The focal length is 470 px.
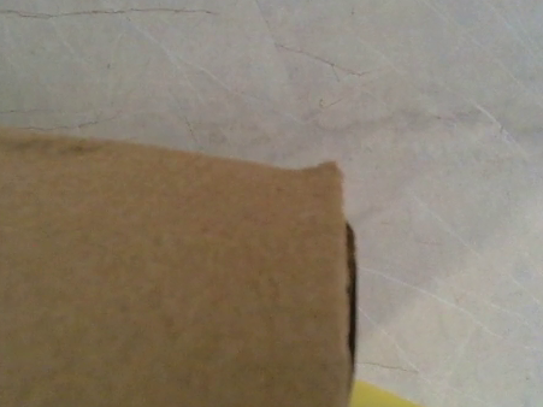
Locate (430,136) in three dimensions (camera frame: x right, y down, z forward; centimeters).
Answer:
(5.0, -2.1, 14.7)

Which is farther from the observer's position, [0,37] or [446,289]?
[446,289]

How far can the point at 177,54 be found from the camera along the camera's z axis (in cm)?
13.8

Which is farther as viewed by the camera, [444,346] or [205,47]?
[444,346]

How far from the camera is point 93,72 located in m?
0.14

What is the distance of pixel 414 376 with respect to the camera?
16.0 cm

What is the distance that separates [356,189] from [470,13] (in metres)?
0.06

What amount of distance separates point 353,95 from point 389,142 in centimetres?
1.8

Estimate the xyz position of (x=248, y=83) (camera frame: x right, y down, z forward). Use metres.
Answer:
(-0.007, -0.035, 0.141)

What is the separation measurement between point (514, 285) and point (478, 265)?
1.6cm

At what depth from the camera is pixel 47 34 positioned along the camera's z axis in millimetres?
134

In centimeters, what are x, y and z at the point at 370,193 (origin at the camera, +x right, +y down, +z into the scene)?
(3.1, -0.3, 14.9)

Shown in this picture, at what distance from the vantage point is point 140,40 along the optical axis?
13.7cm

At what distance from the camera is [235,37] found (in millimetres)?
138

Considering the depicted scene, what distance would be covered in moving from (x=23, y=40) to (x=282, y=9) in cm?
7.4

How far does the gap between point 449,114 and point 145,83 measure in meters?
0.09

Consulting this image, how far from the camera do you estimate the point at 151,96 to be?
0.14 m

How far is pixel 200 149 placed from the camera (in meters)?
0.14

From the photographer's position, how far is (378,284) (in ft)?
0.51

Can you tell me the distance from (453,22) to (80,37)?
110 mm
